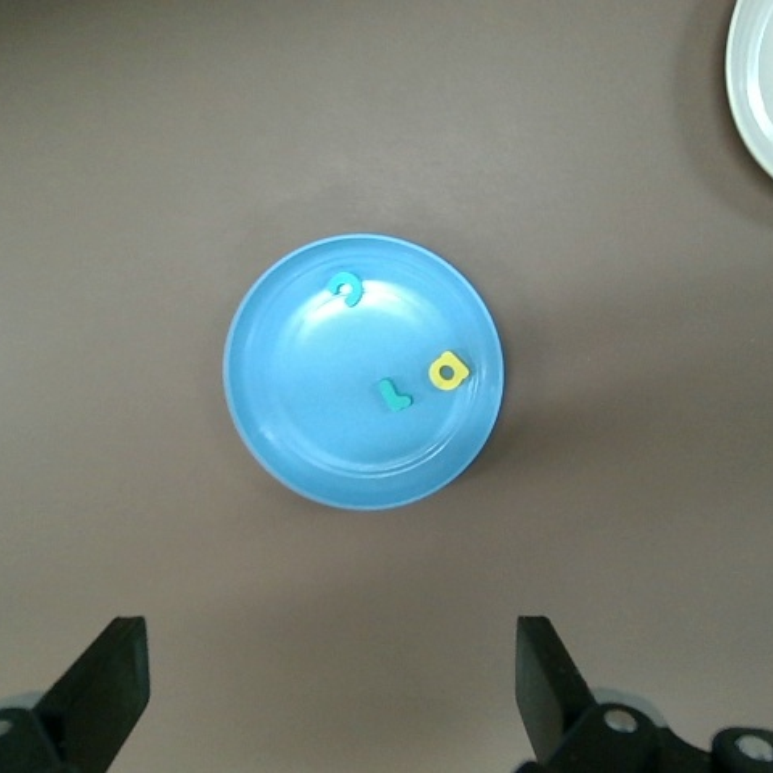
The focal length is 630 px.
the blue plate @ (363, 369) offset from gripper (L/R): 0.002 m to the right
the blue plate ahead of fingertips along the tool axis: 0.299 m
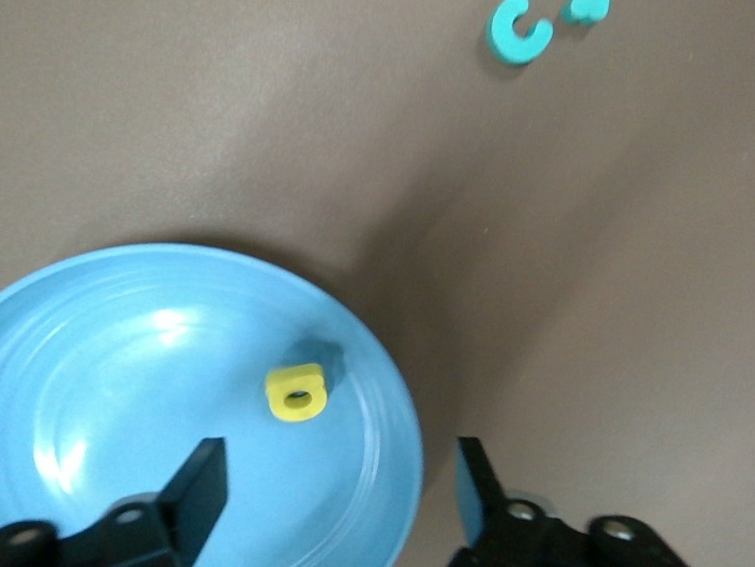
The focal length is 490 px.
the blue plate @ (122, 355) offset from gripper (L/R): 0.094 m to the left
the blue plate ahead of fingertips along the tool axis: 0.039 m
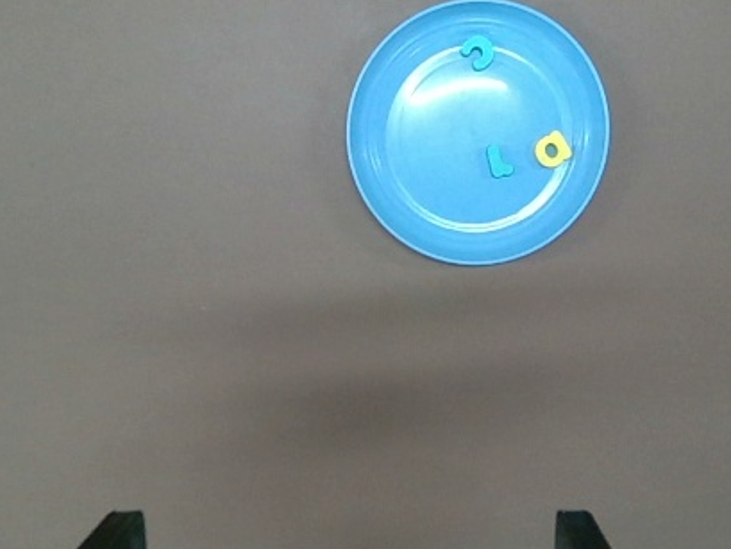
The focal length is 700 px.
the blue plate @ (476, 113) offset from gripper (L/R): 0.071 m to the right
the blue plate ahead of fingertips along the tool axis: 0.385 m
